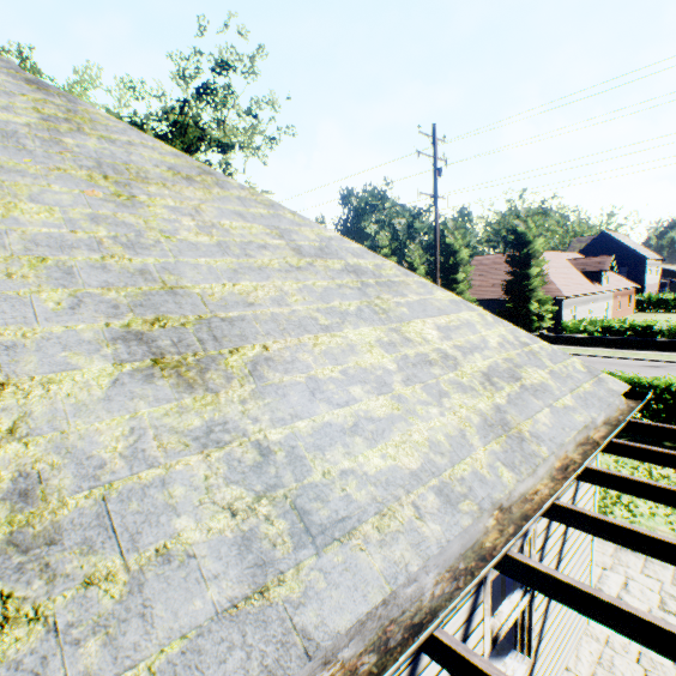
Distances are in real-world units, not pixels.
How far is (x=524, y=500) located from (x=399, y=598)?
142 centimetres

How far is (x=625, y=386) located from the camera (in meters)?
4.80

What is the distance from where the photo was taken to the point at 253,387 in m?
2.44

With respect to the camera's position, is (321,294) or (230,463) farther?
(321,294)

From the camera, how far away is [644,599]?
557 cm

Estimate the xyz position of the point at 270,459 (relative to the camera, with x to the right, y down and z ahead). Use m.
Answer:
(-0.37, 0.67, 2.09)

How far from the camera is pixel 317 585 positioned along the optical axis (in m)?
1.70

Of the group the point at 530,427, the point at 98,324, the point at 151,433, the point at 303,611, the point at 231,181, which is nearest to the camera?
the point at 303,611

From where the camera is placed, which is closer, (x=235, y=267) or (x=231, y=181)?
(x=235, y=267)

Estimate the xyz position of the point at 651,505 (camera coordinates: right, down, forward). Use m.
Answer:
(6.75, 3.60, 7.91)

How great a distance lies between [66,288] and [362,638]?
103 inches

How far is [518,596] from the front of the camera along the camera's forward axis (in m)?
3.71

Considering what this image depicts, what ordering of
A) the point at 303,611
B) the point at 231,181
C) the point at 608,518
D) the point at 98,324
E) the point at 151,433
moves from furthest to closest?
the point at 231,181
the point at 608,518
the point at 98,324
the point at 151,433
the point at 303,611

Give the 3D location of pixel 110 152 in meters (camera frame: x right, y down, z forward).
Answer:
(-2.36, -1.92, 4.14)

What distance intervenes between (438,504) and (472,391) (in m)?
1.34

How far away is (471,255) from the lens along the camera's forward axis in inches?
1765

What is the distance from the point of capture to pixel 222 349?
2.60 m

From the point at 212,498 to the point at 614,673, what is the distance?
5967mm

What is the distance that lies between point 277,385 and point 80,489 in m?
1.18

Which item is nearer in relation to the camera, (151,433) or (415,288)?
(151,433)

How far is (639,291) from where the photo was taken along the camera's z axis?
51.7 metres

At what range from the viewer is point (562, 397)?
3.93 m

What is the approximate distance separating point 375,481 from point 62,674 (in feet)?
5.00
